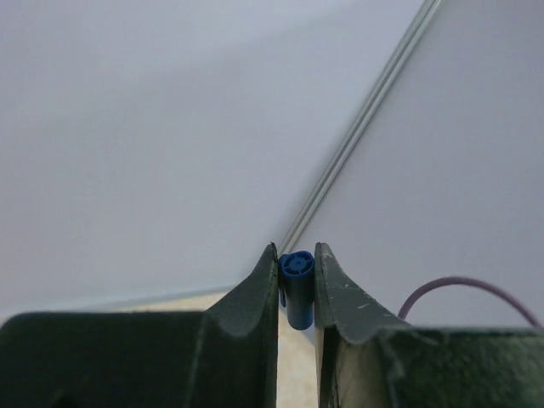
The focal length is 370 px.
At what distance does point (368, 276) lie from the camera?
2.901 ft

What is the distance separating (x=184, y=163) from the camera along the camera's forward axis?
0.647 m

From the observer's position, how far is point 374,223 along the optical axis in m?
0.884

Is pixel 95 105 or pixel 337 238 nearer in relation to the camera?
pixel 95 105

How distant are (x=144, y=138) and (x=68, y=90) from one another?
0.127 meters

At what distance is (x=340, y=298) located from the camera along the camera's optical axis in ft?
0.290

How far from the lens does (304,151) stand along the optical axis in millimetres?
855

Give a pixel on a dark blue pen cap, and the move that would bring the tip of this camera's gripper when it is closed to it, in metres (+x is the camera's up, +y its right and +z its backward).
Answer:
(297, 288), offset (-0.010, -0.003, 0.023)

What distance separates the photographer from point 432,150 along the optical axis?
80.9 centimetres

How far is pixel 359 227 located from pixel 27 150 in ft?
2.263

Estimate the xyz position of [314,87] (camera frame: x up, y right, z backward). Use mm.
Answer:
(240, 88, -755)

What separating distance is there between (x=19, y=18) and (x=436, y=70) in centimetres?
77.4

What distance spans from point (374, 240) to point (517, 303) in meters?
0.323

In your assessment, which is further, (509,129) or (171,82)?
(509,129)

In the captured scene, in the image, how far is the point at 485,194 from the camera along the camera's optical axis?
0.733m

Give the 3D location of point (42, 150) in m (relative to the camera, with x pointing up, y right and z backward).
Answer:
(0.069, -0.291, -0.487)

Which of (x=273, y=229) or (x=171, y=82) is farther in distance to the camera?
(x=273, y=229)

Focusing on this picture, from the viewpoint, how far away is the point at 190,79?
1.853 feet
